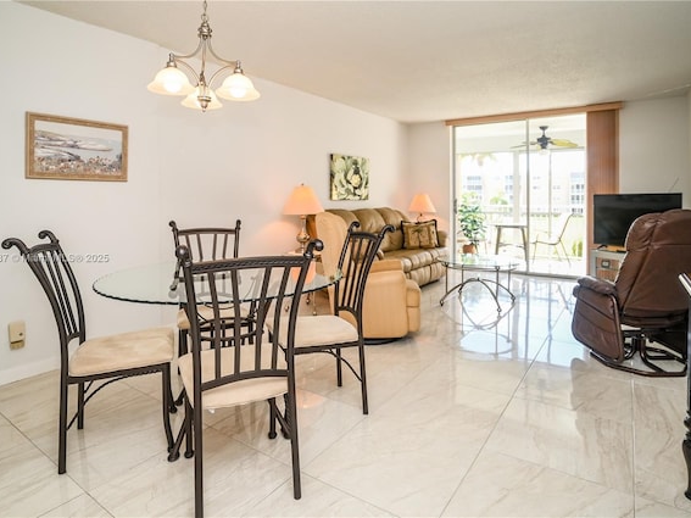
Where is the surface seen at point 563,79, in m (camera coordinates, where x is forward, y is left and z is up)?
(4.60, -2.27, 1.87)

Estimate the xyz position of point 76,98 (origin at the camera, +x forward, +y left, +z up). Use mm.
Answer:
(3014, 1855, 1108)

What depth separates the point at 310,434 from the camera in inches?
84.7

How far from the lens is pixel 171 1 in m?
2.72

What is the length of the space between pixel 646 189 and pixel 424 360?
4441 mm

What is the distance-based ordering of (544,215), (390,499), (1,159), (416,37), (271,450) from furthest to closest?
(544,215)
(416,37)
(1,159)
(271,450)
(390,499)

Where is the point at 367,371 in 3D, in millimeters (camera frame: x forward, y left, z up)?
(2966, -147, -756)

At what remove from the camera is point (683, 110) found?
5416mm

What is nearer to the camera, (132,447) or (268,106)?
(132,447)

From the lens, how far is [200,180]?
3944 mm

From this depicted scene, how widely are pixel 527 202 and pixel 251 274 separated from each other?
212 inches

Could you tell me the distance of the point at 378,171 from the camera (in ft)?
22.0

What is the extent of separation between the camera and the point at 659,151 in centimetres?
555

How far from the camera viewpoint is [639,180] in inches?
224

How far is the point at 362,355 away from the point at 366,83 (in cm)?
336

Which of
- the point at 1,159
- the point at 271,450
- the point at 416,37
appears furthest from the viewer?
the point at 416,37

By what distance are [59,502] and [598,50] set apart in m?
4.67

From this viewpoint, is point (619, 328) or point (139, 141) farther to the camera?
point (139, 141)

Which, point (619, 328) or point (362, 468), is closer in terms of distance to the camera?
point (362, 468)

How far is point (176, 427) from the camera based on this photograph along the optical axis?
7.31 feet

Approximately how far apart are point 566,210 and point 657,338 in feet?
12.5

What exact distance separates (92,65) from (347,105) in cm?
335

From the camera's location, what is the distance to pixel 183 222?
3840 mm
